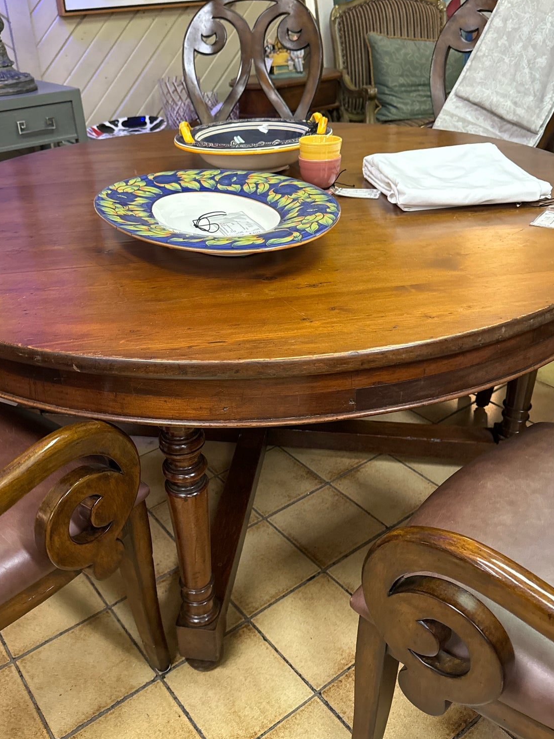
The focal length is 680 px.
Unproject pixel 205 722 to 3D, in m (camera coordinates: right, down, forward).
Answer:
(-0.13, 0.63, 1.24)

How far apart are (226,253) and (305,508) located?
93cm

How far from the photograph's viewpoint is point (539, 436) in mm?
1067

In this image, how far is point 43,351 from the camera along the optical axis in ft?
2.73

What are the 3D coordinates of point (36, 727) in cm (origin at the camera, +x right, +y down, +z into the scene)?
(-43, 64, 123)

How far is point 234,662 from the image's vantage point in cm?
135

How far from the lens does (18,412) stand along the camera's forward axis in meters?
1.17

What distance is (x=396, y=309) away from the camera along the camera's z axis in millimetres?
927

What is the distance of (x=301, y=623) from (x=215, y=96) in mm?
2822

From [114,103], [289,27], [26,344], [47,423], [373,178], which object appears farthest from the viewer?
[114,103]

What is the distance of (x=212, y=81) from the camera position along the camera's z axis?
3.49 m

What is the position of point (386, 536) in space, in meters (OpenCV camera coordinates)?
(0.12, 0.18, 0.74)

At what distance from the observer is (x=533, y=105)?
6.05ft

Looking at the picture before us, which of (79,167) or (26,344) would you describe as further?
(79,167)

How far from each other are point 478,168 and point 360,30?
255 centimetres

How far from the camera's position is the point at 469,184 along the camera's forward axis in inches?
50.5

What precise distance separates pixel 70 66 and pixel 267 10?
129 cm

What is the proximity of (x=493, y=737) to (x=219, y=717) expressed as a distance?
0.48 metres

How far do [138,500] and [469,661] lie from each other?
0.56 metres

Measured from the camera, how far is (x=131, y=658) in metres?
1.36

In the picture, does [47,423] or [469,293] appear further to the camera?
[47,423]

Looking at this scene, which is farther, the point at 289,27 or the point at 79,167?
the point at 289,27

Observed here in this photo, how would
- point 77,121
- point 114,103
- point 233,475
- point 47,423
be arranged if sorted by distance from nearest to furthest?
point 47,423 < point 233,475 < point 77,121 < point 114,103
